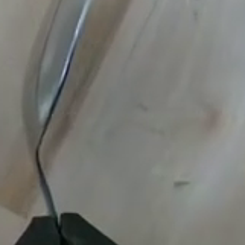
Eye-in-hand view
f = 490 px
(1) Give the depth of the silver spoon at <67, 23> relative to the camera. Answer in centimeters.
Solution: The camera is 13.1 cm from the silver spoon at <67, 23>.
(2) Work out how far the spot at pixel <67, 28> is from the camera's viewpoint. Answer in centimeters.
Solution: Estimated at 13.1 cm.
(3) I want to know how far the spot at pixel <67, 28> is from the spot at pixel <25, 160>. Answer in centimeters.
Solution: The distance is about 3.7 cm.
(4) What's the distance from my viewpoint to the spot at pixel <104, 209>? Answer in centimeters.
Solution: About 13.1 cm.
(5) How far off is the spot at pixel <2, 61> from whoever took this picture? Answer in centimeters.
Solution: Its depth is about 12.4 cm.
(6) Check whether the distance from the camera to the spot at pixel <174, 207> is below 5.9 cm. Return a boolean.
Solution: False
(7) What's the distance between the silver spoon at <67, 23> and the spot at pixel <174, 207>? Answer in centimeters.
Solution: Straight line: 5.7 cm.
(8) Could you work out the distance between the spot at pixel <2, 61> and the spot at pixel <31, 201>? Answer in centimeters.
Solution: Approximately 3.7 cm.
